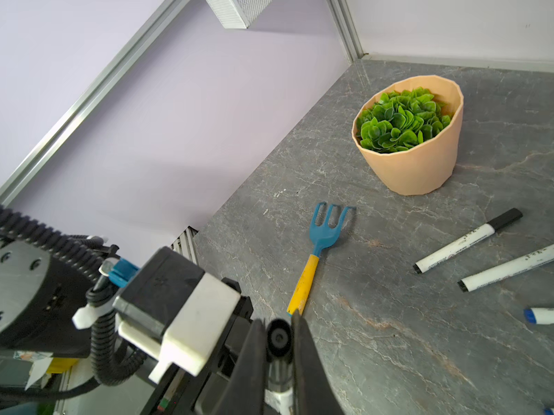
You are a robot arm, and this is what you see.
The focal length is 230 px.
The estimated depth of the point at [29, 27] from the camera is 0.411 m.
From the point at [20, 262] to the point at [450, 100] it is 0.452 m.
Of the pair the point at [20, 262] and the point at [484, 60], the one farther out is the point at [484, 60].
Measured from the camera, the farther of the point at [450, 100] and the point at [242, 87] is the point at [242, 87].
